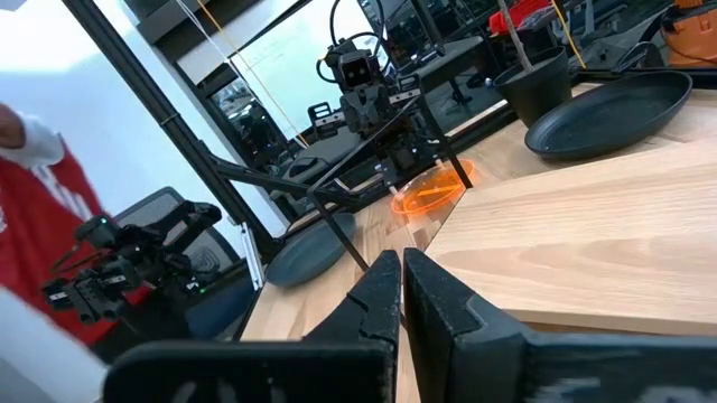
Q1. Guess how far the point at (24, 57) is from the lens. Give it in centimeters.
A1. Maybe 243.6 centimeters.

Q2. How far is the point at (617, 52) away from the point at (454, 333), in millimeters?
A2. Around 3797 millimeters, point to point.

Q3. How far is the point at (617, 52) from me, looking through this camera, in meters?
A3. Roughly 2.990 meters from the viewpoint.

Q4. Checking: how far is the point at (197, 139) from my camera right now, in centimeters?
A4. The point at (197, 139) sits about 74.5 centimeters away.

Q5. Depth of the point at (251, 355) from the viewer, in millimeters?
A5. 35 millimeters from the camera.

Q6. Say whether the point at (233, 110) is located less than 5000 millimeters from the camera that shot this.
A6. yes

